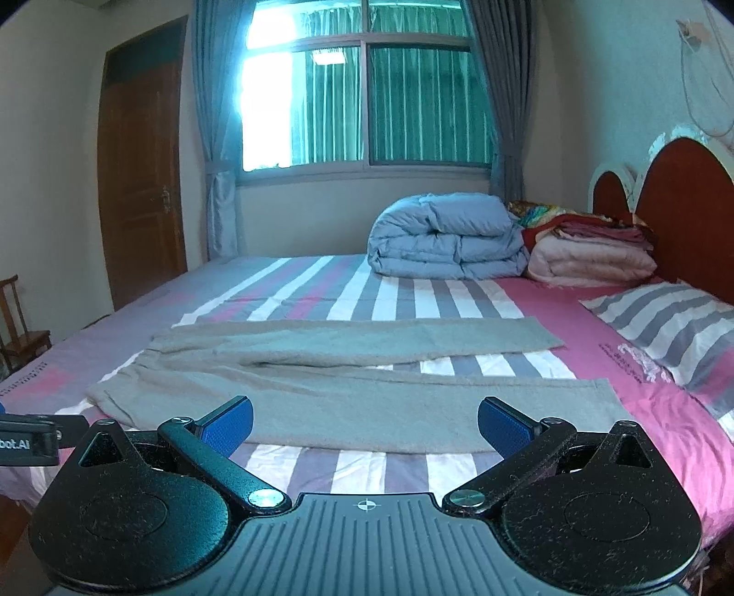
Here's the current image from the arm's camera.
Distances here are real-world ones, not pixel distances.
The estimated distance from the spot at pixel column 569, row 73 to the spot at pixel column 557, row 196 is 0.8 m.
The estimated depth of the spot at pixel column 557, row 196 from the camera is 1.7 m.
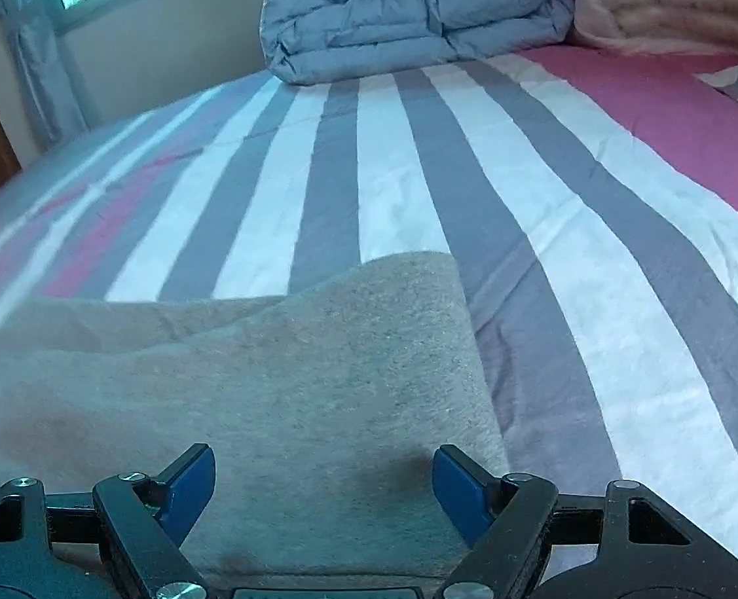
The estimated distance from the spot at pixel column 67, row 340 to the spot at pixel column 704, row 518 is 0.4 m.
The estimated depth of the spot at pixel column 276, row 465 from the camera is 0.2 m.
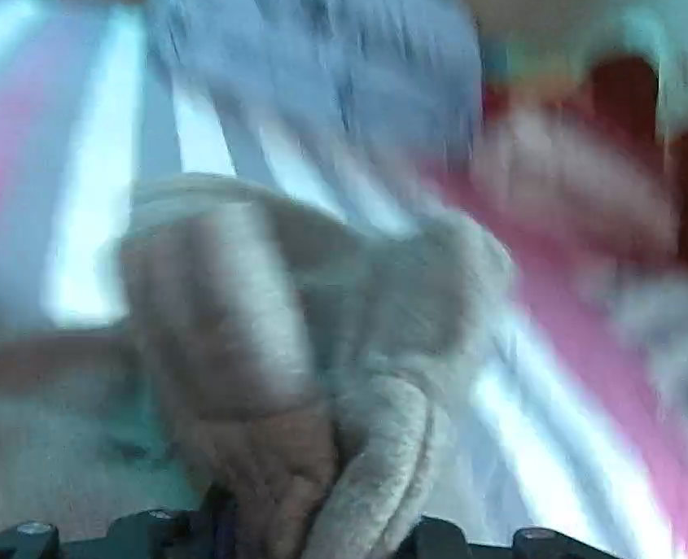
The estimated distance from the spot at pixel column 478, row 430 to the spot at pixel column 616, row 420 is 0.2 m.
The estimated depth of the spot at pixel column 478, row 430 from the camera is 0.4 m.
